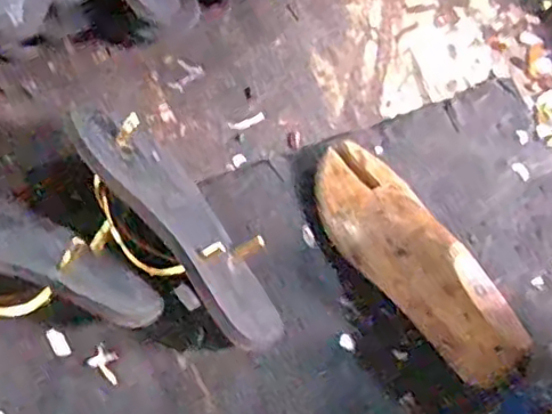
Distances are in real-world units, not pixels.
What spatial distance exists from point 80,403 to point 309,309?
20.7 cm

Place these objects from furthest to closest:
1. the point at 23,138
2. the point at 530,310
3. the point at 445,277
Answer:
the point at 23,138 → the point at 530,310 → the point at 445,277

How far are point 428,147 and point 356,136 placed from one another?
6.8cm

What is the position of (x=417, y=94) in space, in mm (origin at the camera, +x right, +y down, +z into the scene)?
(141, -112, 701)

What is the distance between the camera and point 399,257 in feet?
1.853

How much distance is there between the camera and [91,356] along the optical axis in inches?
22.86

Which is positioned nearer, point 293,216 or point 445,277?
point 445,277

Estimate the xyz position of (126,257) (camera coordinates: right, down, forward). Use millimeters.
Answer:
(-130, 44, 603)

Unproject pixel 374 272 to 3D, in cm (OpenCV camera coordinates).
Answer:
(8.3, 5.5, 59.3)

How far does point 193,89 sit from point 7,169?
19.6cm

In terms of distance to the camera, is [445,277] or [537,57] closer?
[445,277]

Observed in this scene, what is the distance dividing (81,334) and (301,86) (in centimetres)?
32.0

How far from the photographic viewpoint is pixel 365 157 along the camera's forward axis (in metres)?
0.636

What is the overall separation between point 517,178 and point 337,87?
0.631 ft

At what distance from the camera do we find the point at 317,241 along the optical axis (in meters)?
0.627

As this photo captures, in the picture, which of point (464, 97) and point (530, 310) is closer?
point (530, 310)

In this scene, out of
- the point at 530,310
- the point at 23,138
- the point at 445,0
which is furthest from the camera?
the point at 445,0

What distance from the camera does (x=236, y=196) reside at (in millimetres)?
643

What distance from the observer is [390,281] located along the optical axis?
0.580 meters

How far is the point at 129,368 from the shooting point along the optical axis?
0.576m

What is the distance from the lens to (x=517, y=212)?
647 millimetres

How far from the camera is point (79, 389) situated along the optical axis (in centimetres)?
57.3

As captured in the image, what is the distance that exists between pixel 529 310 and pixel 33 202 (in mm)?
447
